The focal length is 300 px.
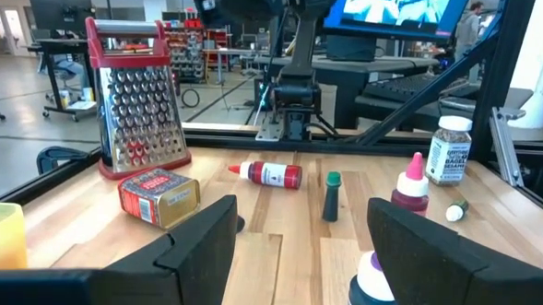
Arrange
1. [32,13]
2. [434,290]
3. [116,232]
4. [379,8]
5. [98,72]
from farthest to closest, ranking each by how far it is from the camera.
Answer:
[32,13], [379,8], [98,72], [116,232], [434,290]

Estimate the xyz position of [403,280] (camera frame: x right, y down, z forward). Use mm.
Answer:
(37, 36, 82)

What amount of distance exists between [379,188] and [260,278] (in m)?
0.263

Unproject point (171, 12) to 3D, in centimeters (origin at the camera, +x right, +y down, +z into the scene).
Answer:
(-152.4, -212.6, 455.7)

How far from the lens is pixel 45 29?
10.734 feet

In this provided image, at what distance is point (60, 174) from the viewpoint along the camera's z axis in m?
0.479

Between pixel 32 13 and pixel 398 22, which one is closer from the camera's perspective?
pixel 398 22

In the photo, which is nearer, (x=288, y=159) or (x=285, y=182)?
(x=285, y=182)

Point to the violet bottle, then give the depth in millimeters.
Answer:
[371,287], 168 millimeters

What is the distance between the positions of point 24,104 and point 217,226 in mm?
5076

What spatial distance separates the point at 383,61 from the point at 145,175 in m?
0.880

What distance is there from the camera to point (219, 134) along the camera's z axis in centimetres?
67.2

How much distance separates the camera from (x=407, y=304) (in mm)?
80

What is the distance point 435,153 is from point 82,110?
12.745ft

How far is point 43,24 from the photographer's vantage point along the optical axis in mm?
3249

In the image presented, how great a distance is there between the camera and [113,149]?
1.586 feet

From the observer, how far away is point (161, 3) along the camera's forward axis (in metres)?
4.503

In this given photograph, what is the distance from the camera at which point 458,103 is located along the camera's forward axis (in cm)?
69.4
